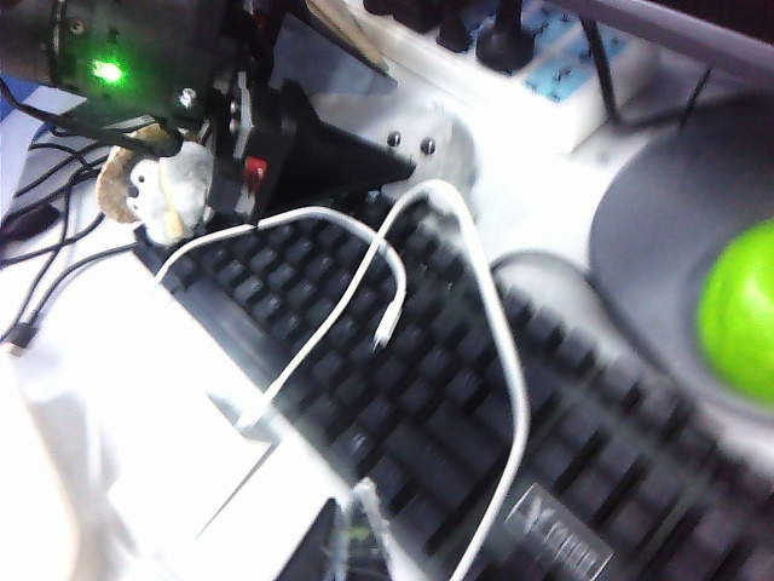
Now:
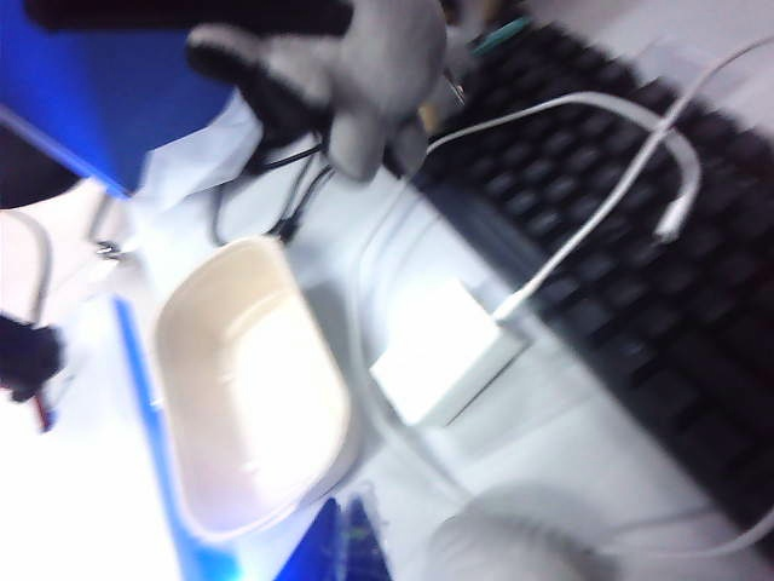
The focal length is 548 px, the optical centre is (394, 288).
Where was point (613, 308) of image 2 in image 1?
[343, 404]
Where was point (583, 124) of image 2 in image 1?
[319, 234]
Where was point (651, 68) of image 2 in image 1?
hidden
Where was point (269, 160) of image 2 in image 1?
[5, 255]
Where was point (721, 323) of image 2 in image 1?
[425, 412]
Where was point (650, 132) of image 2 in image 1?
[369, 243]
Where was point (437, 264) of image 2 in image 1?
[190, 366]
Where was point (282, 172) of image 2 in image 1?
[22, 269]
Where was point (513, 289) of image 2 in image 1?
[260, 391]
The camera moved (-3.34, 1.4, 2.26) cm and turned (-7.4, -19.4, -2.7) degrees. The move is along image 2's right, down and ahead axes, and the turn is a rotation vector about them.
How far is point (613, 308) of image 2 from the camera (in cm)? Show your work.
Match in image 1: (343, 404)
Lens distortion: small
Corrected for the turn = (343, 404) rotated by (7.4, 19.4, 2.7) degrees = (527, 335)
Disparity in x = 527 - 613 = -86 px
Pixels from centre = 527 - 394 = 133 px
Depth = (focal length * move right - pixels from centre * move ahead) / disparity = (548 * (-3.34) - 133 * 2.26) / (-86) = (-1830.32 - 300.58) / (-86) = -2130.9 / (-86) = 24.8 cm
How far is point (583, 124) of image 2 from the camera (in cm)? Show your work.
Match in image 1: (319, 234)
Lens distortion: small
Corrected for the turn = (319, 234) rotated by (7.4, 19.4, 2.7) degrees = (512, 160)
Disparity in x = 512 - 583 = -71 px
Pixels from centre = 512 - 394 = 118 px
Depth = (focal length * move right - pixels from centre * move ahead) / disparity = (548 * (-3.34) - 118 * 2.26) / (-71) = (-1830.32 - 266.68) / (-71) = -2097 / (-71) = 29.5 cm
